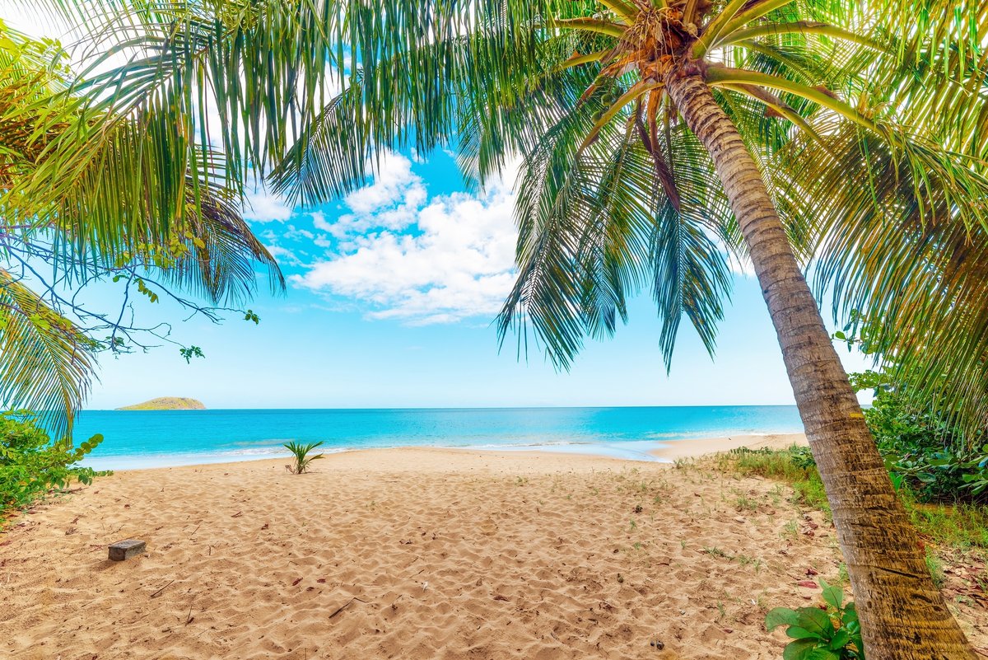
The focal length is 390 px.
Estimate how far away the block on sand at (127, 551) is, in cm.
337.1
